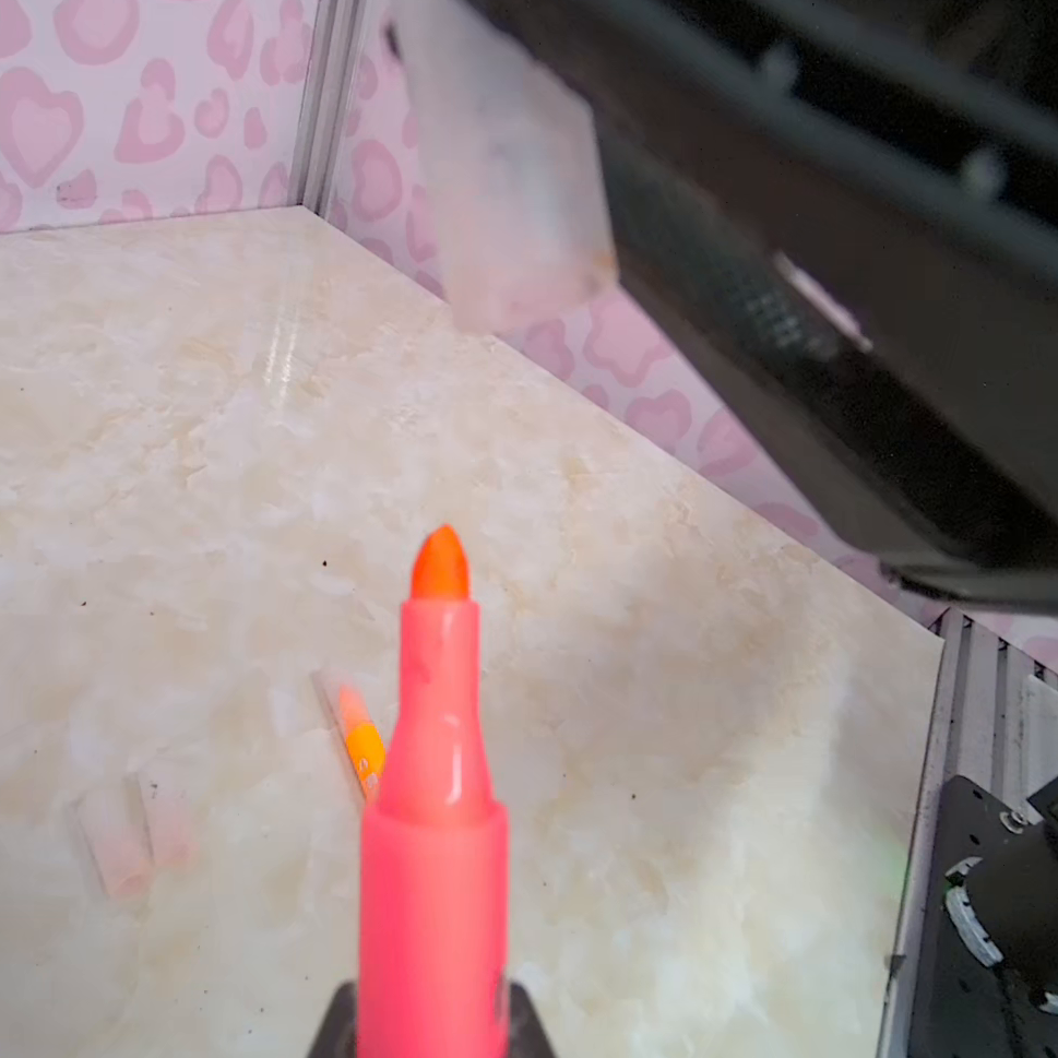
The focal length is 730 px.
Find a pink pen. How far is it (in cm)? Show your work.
Pixel: (435, 908)
Edges: (361, 893), (507, 895)
Size in pixels = √((507 − 361)² + (895 − 893)²) = 146 px
Physical size ≈ 1.4 cm
Depth = focal length × physical size / size in pixels = 730 × 1.4 / 146 = 7.0 cm
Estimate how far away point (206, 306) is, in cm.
56.4
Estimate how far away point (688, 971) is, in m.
0.31
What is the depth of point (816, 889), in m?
0.36
